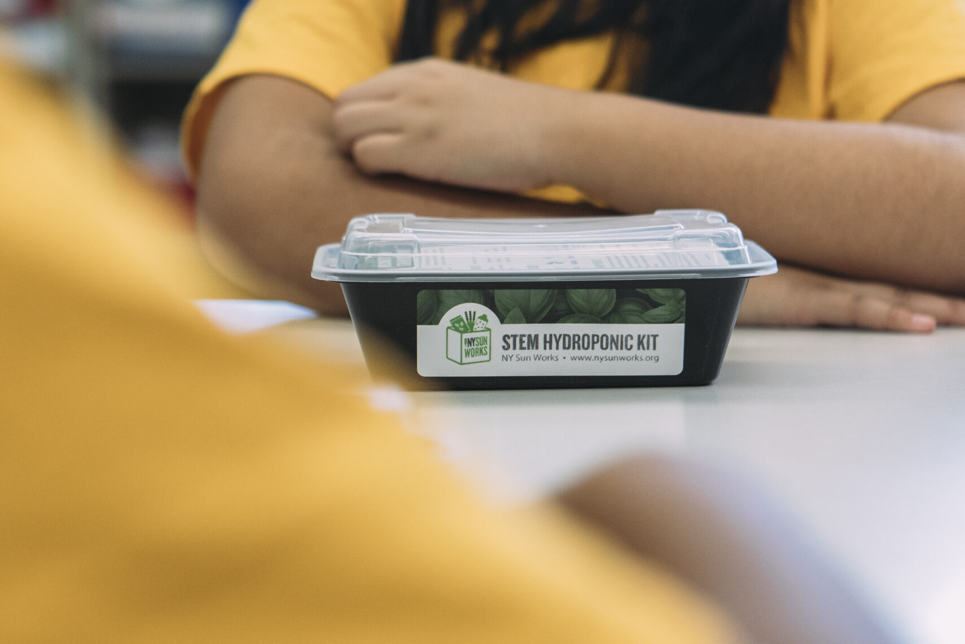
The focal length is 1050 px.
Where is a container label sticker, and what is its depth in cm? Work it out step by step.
Pixel: (550, 331)
Opposite edges: (417, 333), (683, 329)
Size in pixels = √((683 - 417)² + (333 - 329)²) = 266 px
Actual size ≈ 12.6 cm
Depth = focal length · actual size / size in pixels = 1050 · 12.6 / 266 = 49.7 cm
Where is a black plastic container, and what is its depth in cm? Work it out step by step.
Pixel: (544, 299)
Opposite edges: (316, 276), (776, 268)
Size in pixels = √((776 - 316)² + (276 - 268)²) = 460 px
Actual size ≈ 21.8 cm
Depth = focal length · actual size / size in pixels = 1050 · 21.8 / 460 = 49.8 cm
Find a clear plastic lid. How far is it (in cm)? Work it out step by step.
Pixel: (539, 249)
Opposite edges: (316, 253), (763, 249)
Size in pixels = √((763 - 316)² + (253 - 249)²) = 447 px
Actual size ≈ 21.4 cm
Depth = focal length · actual size / size in pixels = 1050 · 21.4 / 447 = 50.3 cm
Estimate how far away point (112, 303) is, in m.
0.236
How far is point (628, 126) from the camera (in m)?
0.649
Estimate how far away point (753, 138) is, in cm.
64.4
